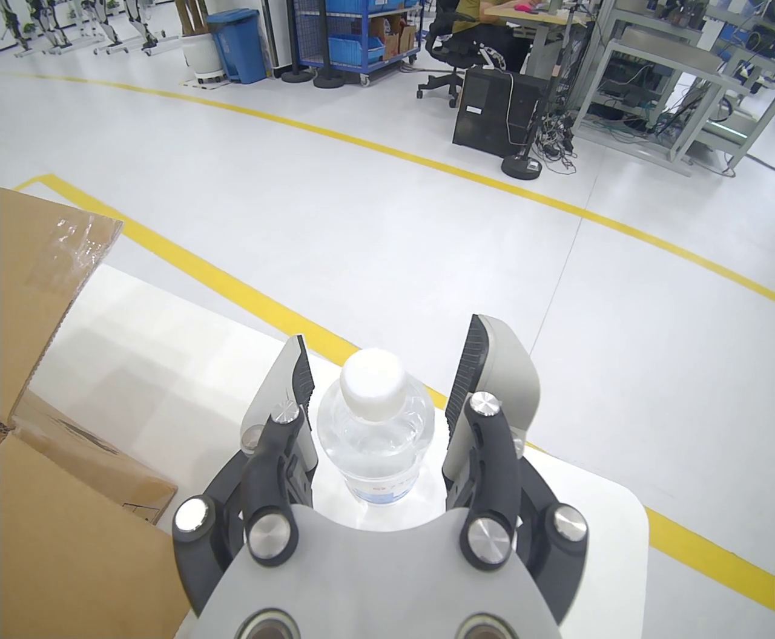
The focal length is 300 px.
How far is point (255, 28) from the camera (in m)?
2.627
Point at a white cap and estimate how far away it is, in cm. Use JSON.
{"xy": [372, 378], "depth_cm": 11.2}
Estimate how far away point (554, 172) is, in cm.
201.9
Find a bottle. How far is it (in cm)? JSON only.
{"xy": [383, 453], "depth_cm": 16.0}
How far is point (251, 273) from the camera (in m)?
1.288
